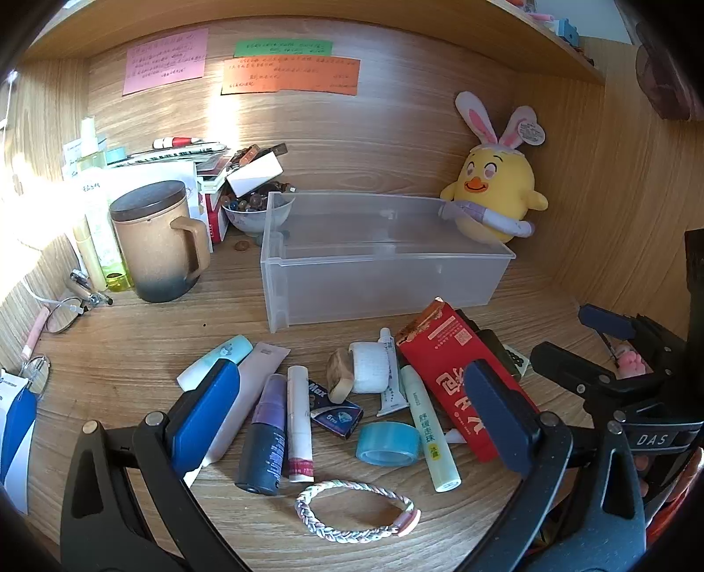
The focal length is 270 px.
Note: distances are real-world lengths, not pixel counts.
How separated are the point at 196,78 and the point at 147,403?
0.419 m

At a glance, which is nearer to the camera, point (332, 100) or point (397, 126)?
point (332, 100)

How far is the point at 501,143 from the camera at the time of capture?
374mm

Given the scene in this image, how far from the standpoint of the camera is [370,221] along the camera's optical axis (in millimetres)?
365

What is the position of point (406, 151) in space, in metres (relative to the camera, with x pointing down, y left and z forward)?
(-0.233, -0.095, 0.427)

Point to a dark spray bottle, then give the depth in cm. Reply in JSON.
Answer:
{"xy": [263, 440], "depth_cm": 13.6}

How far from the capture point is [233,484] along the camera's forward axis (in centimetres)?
12.6

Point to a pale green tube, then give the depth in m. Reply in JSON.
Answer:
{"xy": [430, 428], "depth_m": 0.149}

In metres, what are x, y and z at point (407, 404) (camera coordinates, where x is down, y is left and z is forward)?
(0.087, -0.041, 0.181)

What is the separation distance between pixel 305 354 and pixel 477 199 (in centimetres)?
34.1

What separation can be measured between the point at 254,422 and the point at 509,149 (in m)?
0.496

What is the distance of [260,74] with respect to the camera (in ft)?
0.959

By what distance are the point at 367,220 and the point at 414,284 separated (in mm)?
149

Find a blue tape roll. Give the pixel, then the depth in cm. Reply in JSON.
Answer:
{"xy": [388, 443], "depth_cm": 13.4}

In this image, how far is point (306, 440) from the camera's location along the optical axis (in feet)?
0.482

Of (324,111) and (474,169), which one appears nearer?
(324,111)

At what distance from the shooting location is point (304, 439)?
0.481 ft

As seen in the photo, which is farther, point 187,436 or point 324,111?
point 324,111

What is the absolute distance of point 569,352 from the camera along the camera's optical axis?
10.5 centimetres

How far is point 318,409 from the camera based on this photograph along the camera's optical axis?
17.6 centimetres

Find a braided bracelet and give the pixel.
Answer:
(357, 511)
